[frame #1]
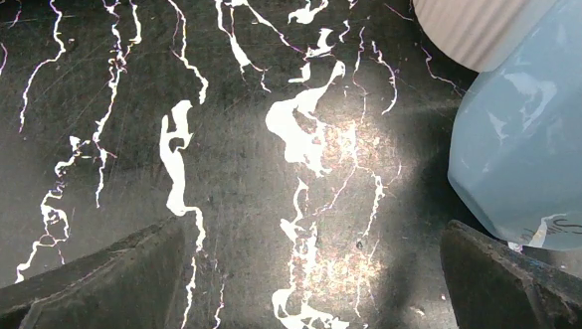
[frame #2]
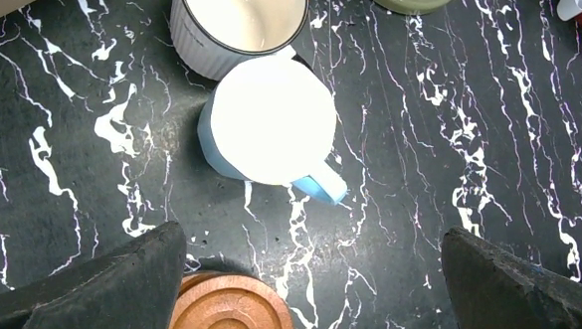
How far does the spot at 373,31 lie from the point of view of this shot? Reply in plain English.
It's roughly 43.1 centimeters from the lens.

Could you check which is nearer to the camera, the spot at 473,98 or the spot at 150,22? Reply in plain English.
It looks like the spot at 150,22 is nearer.

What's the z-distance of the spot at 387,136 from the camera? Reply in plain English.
43.1 centimeters, roughly.

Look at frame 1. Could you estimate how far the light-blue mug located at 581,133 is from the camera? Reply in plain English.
9.6 centimeters or so.

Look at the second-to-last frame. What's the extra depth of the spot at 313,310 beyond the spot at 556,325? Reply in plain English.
The spot at 313,310 sits 9.0 centimeters further back.

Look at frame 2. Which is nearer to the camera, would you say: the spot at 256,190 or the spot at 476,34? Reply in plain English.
It looks like the spot at 256,190 is nearer.

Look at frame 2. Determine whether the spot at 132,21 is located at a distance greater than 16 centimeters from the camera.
Yes

